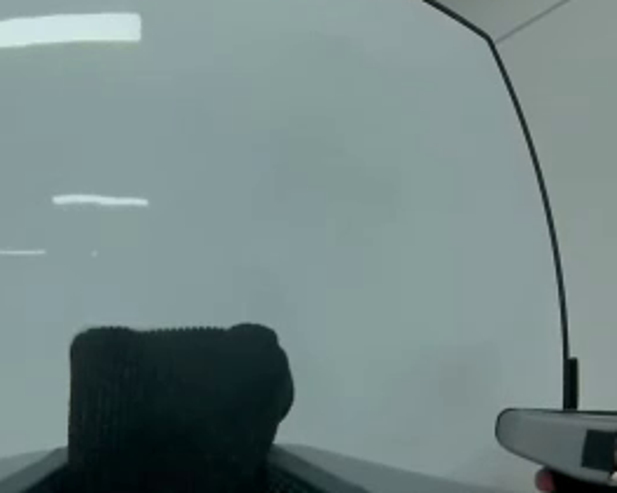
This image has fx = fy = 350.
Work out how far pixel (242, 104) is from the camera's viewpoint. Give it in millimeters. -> Roughly 295 mm.
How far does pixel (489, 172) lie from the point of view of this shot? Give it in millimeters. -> Estimated at 494 mm.
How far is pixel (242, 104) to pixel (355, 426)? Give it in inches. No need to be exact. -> I'd say 11 in.
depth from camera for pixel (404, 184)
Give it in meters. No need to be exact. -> It's about 0.38 m away.
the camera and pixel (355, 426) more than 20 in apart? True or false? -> false
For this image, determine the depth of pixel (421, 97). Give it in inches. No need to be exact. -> It's 18 in away.
